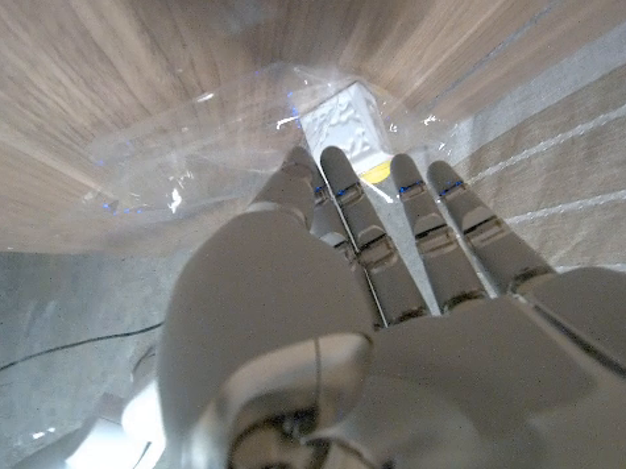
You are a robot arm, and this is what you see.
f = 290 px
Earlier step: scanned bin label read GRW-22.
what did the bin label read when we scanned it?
The bin label read GRW-22.
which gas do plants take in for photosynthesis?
carbon dioxide
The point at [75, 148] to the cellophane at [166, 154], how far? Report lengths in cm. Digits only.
5.4
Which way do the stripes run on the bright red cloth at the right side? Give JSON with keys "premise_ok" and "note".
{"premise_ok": false, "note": "The striped cloth on the right is beige/brown with pale stripes, not bright red."}
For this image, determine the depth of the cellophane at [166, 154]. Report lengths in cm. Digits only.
20.6
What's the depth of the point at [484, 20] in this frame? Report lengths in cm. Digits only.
20.4
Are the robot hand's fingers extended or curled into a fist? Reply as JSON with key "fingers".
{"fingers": "extended"}
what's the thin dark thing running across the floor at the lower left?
a cable
